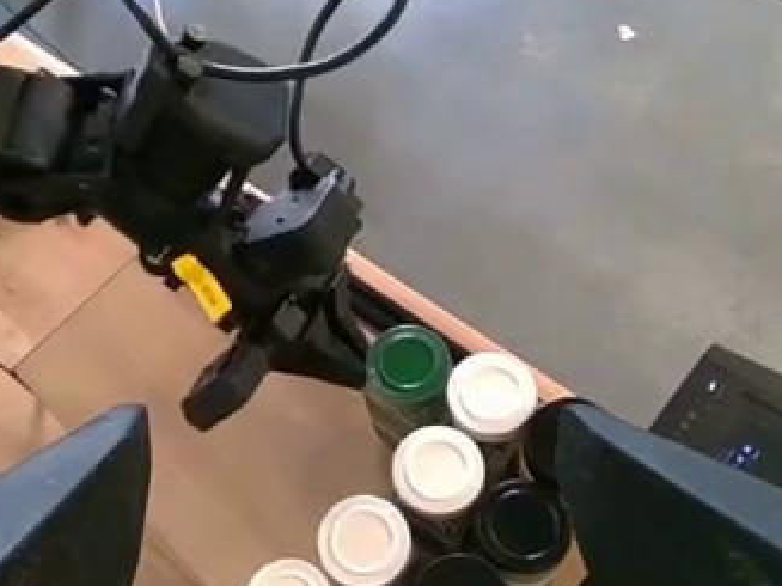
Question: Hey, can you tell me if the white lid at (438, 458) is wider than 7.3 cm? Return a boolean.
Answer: false

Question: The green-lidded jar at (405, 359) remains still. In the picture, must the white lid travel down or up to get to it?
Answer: up

